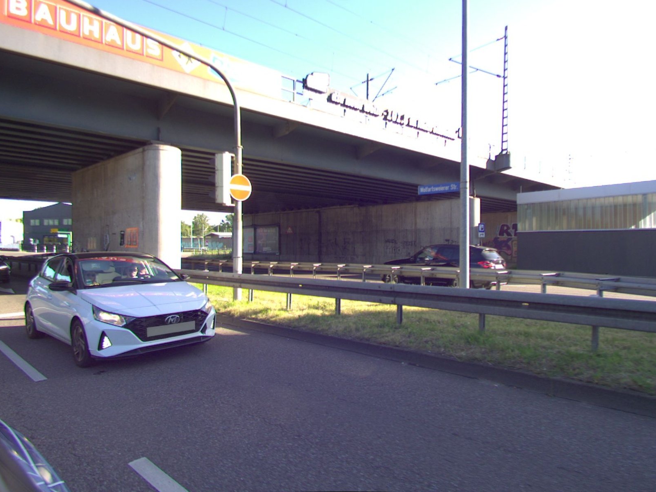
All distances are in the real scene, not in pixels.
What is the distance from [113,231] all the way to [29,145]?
438 cm

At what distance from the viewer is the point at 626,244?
21.1 m

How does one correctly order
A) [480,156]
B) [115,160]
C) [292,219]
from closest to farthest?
1. [115,160]
2. [480,156]
3. [292,219]

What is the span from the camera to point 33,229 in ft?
254

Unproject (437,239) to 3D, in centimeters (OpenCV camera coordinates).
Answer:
(766, -43, 2820)

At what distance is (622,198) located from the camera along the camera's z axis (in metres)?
21.2

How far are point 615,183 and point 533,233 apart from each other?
491 cm

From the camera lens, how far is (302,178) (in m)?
22.6

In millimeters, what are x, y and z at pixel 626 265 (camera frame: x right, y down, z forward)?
(15941, 1000, 21149)

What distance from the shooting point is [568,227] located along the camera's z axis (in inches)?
910

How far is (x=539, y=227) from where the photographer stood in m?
24.2

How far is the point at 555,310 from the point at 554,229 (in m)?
22.2

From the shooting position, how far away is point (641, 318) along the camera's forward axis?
3.84 m

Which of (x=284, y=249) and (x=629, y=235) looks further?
(x=284, y=249)

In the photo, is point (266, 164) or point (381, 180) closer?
point (266, 164)

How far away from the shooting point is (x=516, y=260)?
12241 mm

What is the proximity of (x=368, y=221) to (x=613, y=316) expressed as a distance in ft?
93.6

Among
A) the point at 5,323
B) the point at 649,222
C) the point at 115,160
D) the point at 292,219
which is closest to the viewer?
the point at 5,323

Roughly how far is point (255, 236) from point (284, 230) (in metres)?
4.38

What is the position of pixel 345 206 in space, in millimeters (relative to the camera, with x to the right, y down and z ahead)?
(1454, -3180, 34329)

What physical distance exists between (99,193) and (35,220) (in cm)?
7402

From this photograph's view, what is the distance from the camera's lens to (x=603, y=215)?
2709cm

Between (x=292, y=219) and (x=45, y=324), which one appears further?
(x=292, y=219)
